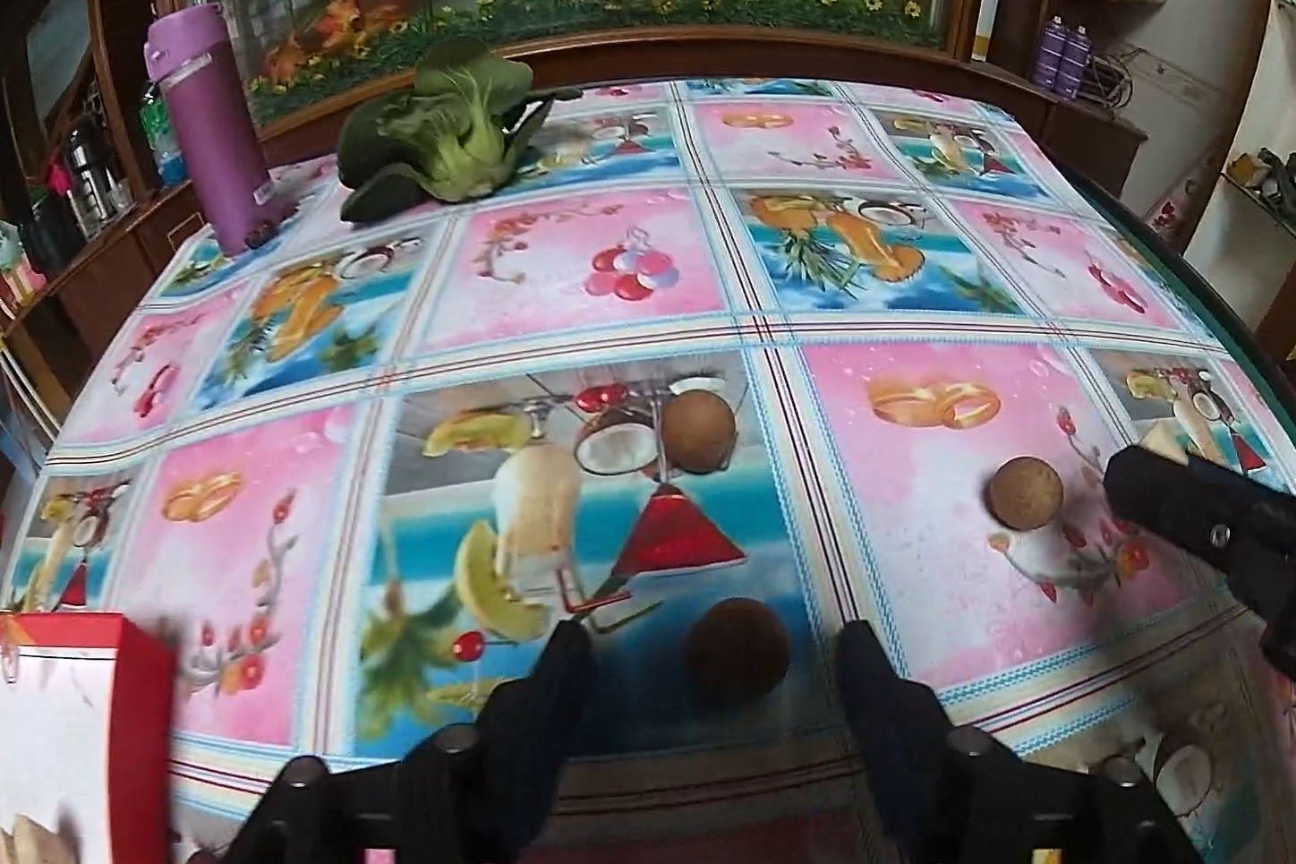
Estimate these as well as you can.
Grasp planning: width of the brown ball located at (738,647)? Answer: Approximately 22 mm.
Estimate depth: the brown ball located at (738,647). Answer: It's about 110 mm away.
